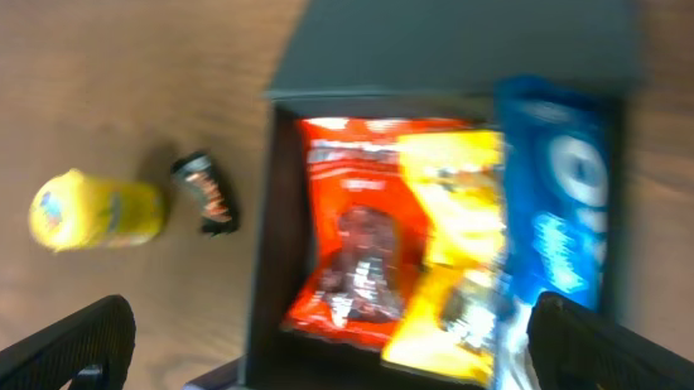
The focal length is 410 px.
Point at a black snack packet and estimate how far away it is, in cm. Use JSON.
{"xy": [196, 172], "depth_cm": 35.4}
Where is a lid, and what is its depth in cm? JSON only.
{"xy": [434, 20], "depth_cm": 25.2}
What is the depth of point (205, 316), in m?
0.354
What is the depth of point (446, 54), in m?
0.235
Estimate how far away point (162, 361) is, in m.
0.366
